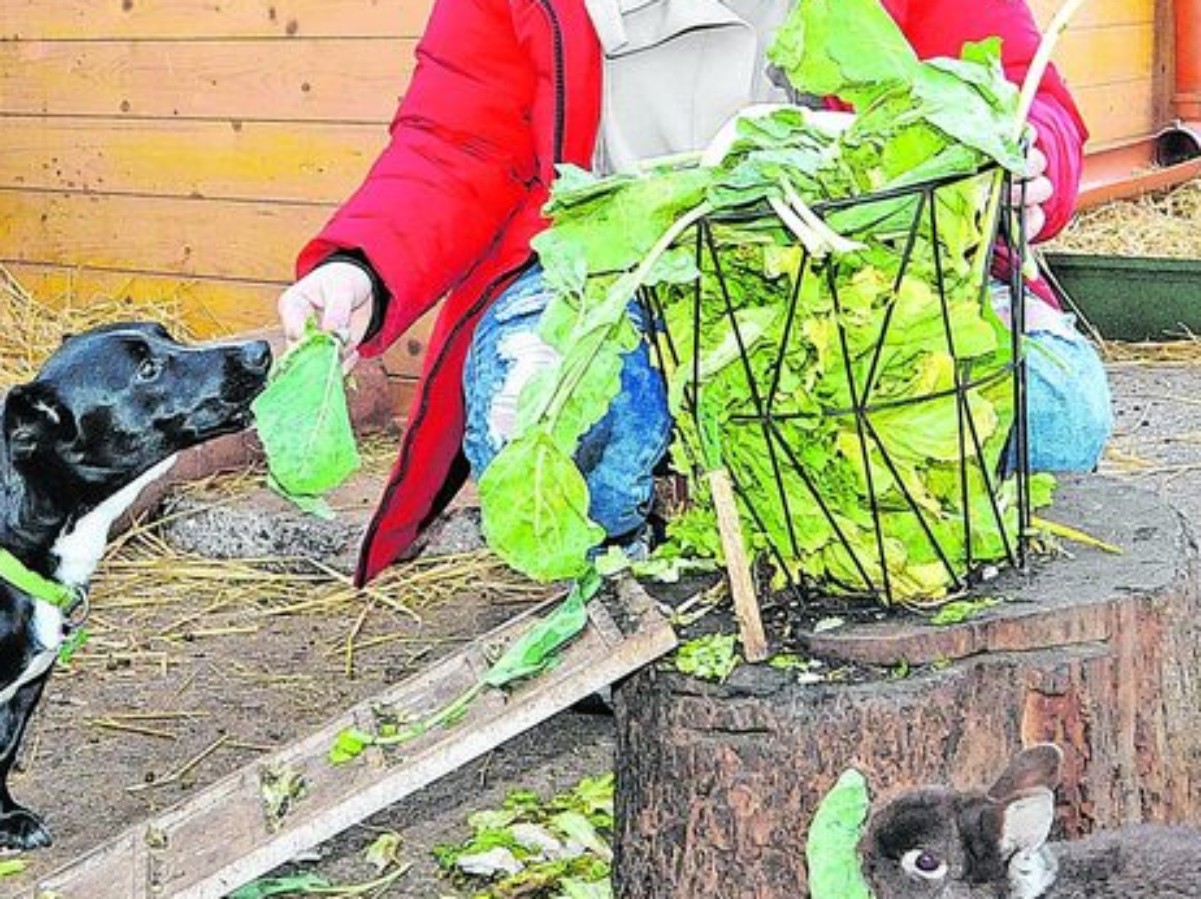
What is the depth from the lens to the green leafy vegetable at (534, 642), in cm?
250.4
